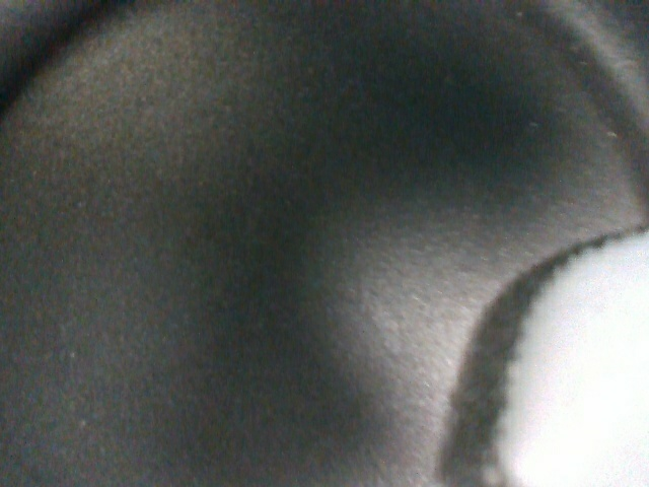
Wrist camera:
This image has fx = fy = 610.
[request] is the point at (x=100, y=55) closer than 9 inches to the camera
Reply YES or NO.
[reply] YES
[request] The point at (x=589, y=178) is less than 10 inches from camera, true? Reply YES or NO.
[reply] YES
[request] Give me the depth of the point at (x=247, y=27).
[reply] The range from the camera to the point at (x=247, y=27) is 5.9 inches.
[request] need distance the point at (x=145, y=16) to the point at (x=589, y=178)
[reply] The distance of the point at (x=145, y=16) from the point at (x=589, y=178) is about 4.4 inches.
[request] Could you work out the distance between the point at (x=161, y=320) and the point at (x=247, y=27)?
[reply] In the real scene, the point at (x=161, y=320) and the point at (x=247, y=27) are separated by 2.9 inches, point to point.
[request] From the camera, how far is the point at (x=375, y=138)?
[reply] The point at (x=375, y=138) sits 5.8 inches from the camera.
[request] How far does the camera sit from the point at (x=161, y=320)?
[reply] In camera coordinates, the point at (x=161, y=320) has a depth of 5.9 inches.
